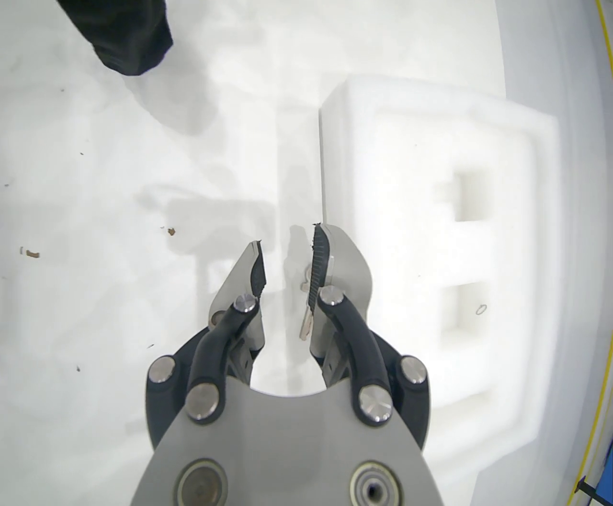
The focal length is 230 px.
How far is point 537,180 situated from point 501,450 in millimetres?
243

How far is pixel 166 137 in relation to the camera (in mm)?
144

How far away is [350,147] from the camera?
0.133 metres

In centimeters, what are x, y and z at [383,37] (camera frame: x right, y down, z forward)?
(7.2, -17.0, 17.5)

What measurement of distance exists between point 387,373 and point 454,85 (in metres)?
0.248

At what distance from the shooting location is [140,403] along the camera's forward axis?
0.149m

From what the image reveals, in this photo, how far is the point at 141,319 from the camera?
0.147 m

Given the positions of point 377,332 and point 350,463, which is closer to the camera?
point 350,463

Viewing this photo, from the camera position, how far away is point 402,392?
0.209ft

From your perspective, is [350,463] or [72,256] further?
[72,256]

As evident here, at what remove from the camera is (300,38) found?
0.525 ft

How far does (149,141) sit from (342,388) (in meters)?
0.170

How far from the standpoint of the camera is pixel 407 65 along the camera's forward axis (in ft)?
0.593

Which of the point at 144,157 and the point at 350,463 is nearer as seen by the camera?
the point at 350,463

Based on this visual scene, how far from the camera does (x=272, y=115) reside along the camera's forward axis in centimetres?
15.9

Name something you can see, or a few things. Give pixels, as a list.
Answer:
- key (307,313)

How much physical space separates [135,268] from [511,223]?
28.1cm

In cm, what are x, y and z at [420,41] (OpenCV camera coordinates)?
(10.8, -17.6, 18.2)
